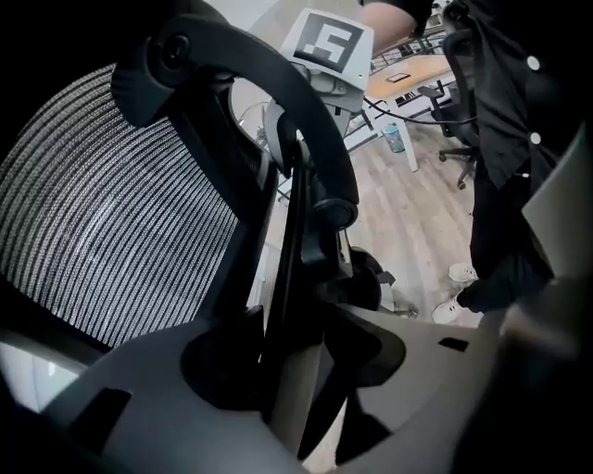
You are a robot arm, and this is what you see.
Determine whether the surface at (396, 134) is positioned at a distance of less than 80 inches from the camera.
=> yes
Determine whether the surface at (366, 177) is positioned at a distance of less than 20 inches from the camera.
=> no
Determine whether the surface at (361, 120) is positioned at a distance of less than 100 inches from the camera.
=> yes
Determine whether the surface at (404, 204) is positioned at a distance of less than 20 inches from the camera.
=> no
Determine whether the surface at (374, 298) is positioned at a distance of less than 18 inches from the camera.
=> yes
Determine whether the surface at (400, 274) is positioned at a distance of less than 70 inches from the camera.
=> yes
